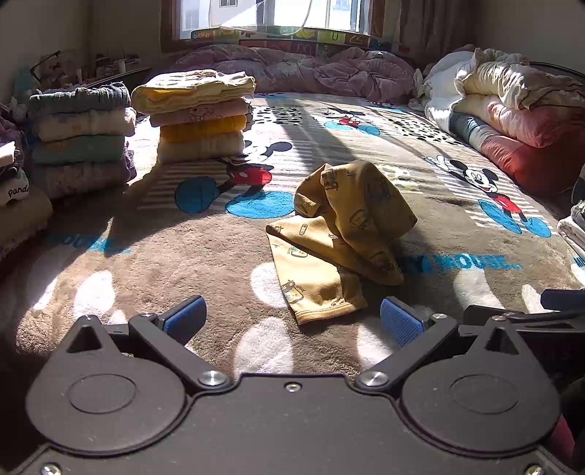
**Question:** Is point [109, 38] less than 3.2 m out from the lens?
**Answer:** yep

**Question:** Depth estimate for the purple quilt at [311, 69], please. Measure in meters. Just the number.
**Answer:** 1.36

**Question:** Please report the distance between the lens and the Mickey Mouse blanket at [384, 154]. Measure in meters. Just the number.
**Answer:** 0.64

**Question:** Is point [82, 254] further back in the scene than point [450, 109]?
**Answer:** nope

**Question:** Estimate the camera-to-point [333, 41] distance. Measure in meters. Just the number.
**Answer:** 1.46

